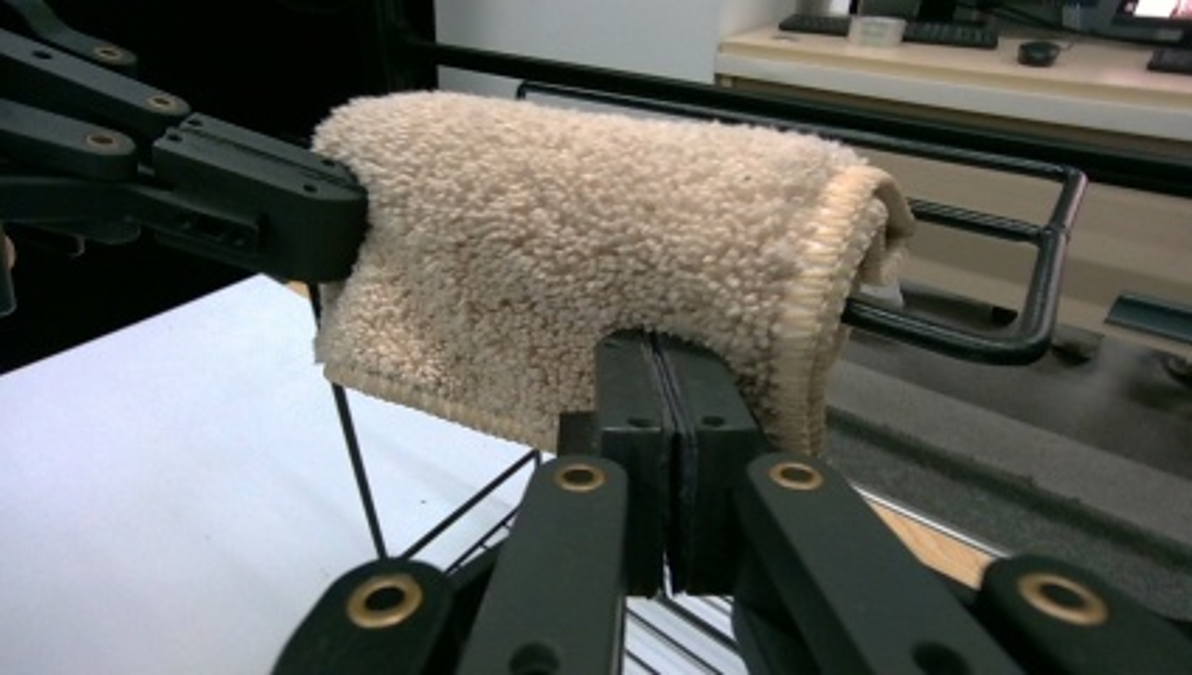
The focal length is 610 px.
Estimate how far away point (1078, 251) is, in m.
1.067
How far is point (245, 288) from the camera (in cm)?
62.8
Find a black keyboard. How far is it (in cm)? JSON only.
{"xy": [971, 35], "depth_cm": 120.4}
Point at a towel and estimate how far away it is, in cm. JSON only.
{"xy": [577, 223], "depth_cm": 12.0}
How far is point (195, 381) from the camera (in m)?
0.503
